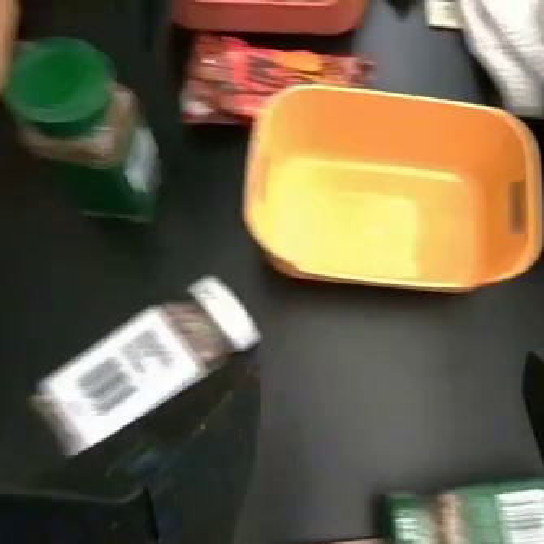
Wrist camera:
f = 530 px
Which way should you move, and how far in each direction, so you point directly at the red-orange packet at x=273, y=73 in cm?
5.4 to the left; 6.9 up
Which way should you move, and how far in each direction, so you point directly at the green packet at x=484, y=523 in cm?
6.0 to the right; 13.7 down
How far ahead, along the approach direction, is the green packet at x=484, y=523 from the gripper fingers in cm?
10.0
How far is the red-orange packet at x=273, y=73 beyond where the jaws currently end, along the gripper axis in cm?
28.1
